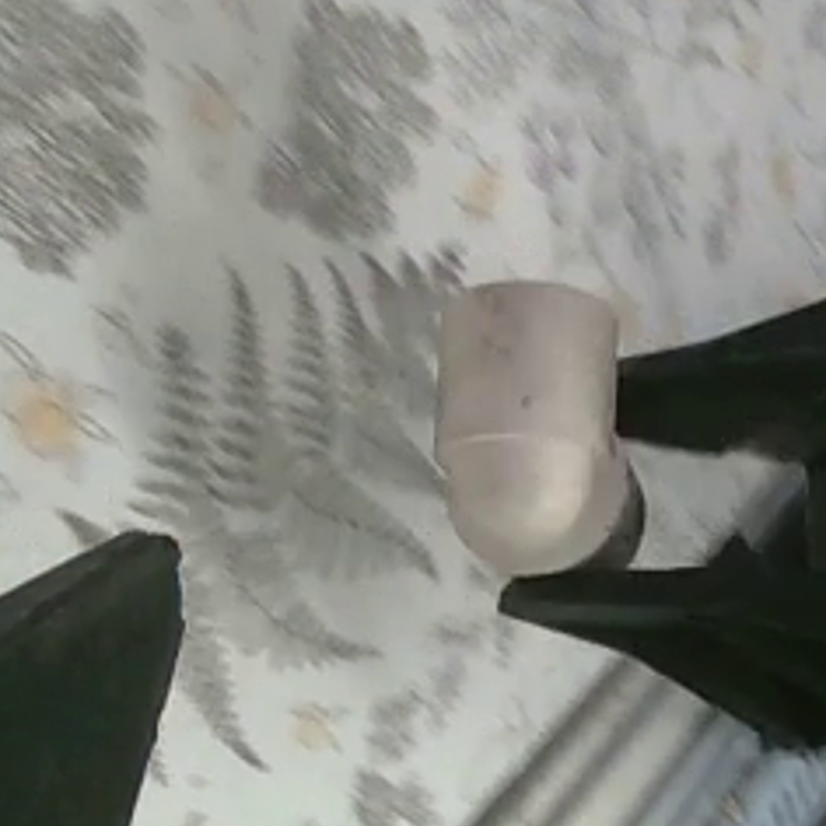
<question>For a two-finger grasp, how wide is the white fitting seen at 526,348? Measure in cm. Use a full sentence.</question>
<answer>The white fitting seen at 526,348 measures 3.3cm across.</answer>
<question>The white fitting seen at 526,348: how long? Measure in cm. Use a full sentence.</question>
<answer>Tip to tip, the white fitting seen at 526,348 measures about 5.3cm.</answer>
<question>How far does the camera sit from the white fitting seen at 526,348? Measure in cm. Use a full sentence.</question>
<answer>In camera coordinates, the white fitting seen at 526,348 has a depth of 24.8cm.</answer>
